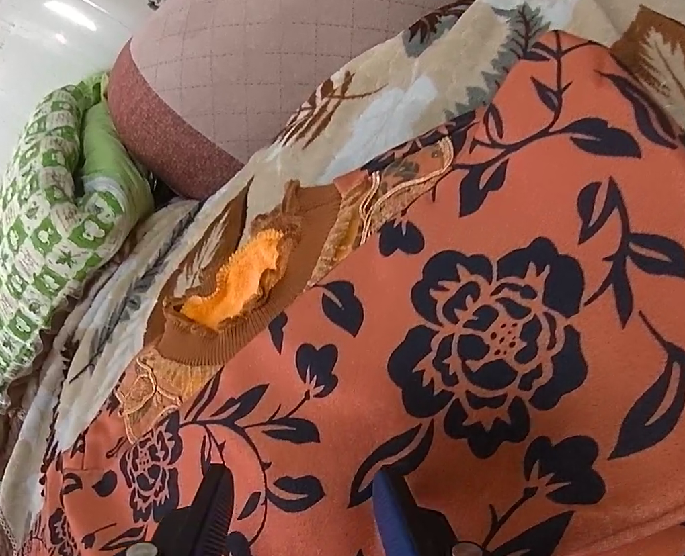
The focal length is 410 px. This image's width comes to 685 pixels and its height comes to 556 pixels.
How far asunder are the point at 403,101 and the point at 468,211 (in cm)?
13.9

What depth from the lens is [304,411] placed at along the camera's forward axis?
15.3 cm

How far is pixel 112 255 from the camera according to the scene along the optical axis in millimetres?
410

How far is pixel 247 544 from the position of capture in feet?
0.44

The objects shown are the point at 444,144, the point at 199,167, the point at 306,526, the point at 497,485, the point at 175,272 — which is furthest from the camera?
the point at 199,167

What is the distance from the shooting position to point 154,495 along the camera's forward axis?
0.602ft

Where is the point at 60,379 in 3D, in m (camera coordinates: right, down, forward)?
(-0.347, 0.110, 0.411)

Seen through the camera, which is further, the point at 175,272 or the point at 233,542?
the point at 175,272

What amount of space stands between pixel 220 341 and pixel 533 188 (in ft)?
0.61

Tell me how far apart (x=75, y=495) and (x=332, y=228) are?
0.847 ft

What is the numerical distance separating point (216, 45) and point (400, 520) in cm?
43.9

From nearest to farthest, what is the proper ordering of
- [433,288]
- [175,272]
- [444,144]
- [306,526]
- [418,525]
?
[418,525]
[306,526]
[433,288]
[444,144]
[175,272]

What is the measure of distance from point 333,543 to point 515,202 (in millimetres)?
136

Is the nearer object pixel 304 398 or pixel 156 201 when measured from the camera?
pixel 304 398

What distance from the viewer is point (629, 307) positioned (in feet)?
0.33

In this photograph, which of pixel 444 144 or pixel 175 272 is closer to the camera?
pixel 444 144

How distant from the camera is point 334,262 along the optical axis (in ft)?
0.65

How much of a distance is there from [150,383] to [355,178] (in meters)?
0.20

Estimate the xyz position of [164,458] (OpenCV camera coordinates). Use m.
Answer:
(-0.097, 0.097, 0.194)

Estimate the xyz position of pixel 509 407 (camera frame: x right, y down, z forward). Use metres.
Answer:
(0.051, 0.036, 0.112)

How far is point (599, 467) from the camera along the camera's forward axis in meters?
0.09

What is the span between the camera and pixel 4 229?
39.9 centimetres

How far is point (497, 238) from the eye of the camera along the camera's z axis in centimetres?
14.3
